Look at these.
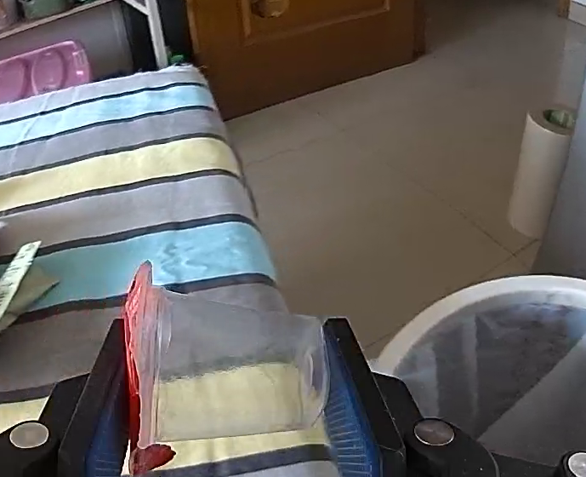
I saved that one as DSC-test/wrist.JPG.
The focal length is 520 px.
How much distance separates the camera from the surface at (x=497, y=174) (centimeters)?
121.1
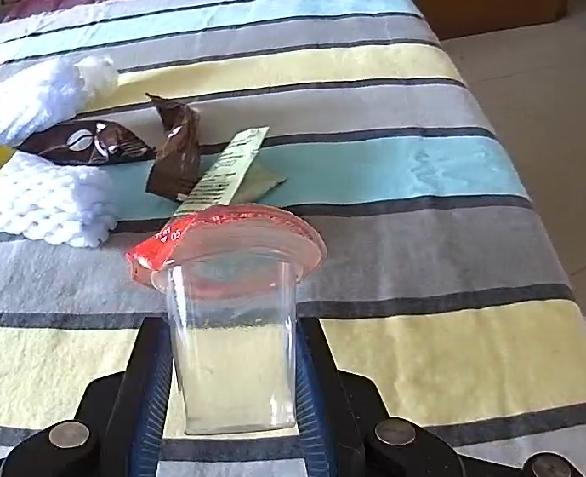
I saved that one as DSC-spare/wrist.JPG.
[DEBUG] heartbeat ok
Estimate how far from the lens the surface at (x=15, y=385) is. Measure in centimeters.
17.1
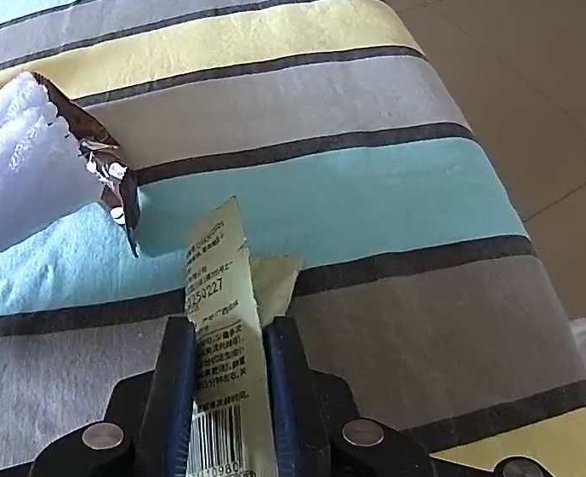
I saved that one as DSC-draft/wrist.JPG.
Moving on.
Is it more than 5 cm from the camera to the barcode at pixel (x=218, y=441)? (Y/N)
Y.
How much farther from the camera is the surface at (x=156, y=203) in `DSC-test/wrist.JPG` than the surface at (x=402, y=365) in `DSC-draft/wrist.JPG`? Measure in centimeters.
18.8
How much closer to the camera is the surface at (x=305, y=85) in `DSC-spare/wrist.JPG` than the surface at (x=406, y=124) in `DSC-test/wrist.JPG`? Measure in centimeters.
109.5
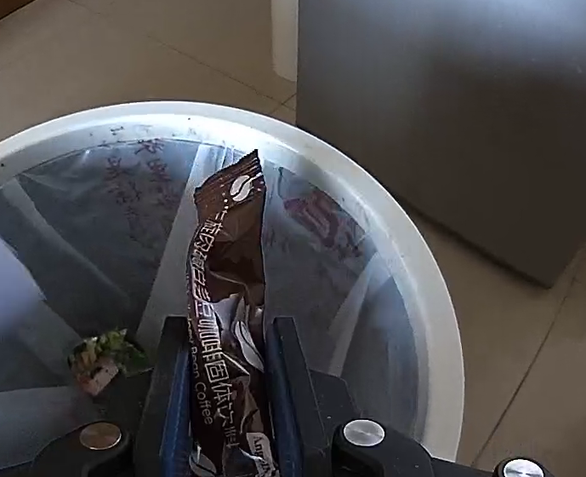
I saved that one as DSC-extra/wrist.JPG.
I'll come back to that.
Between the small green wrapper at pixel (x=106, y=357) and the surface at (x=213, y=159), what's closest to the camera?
surface at (x=213, y=159)
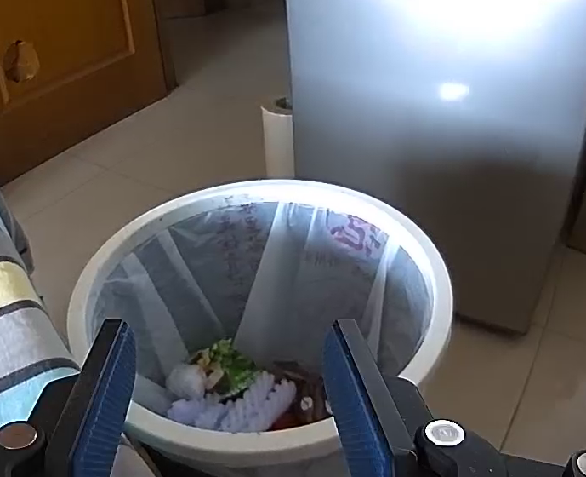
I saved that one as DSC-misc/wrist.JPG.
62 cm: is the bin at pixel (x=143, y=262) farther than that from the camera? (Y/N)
N.
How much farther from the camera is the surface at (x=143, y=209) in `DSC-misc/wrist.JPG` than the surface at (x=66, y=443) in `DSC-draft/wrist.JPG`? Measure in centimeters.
117.5
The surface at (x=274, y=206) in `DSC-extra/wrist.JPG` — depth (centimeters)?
24.5
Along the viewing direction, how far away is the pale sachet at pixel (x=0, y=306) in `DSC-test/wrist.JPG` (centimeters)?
23.7
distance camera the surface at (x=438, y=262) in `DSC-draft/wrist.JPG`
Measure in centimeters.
15.2
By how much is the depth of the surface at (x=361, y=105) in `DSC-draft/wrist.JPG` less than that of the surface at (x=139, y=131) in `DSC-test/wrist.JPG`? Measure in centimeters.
20.3
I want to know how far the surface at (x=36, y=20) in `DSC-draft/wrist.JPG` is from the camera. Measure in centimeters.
25.9
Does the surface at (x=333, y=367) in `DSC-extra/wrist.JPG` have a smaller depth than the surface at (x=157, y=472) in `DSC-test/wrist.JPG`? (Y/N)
N.
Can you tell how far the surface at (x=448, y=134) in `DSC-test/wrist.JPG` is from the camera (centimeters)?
134.9
